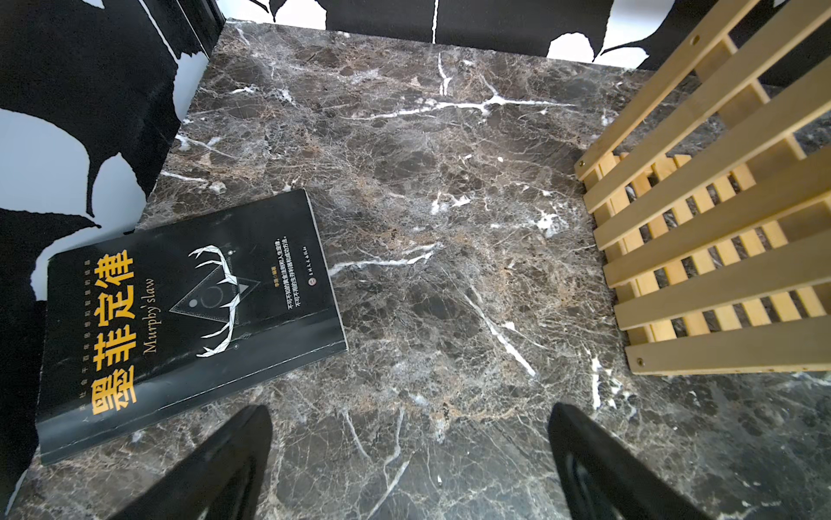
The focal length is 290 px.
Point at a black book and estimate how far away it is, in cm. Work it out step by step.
Position in the image: (188, 309)
Endpoints: (148, 230), (196, 406)
Apparent span = sqrt((196 - 148)^2 + (406 - 230)^2) = 182 px
Real span: about 14.7 cm
Depth = focal length * real span / apparent span = 290 * 14.7 / 182 = 23.4 cm
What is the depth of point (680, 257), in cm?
21.3
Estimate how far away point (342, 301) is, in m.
0.260
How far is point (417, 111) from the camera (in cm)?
34.8
